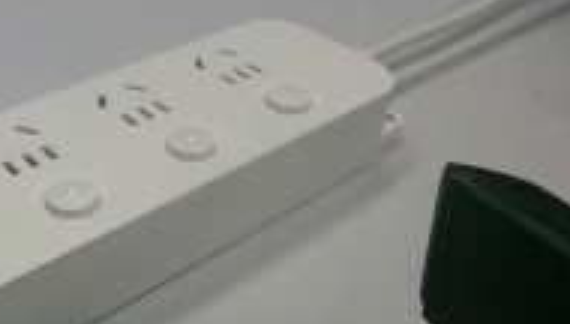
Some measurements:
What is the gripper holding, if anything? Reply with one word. Nothing
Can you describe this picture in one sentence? A white power strip with round buttons beside its sockets lies on a pale surface, with a cord leading away behind it and a dark gripper tip at the lower right.
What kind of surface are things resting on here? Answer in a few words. A plain, light grey surface
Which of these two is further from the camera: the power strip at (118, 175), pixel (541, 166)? pixel (541, 166)
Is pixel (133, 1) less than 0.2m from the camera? no
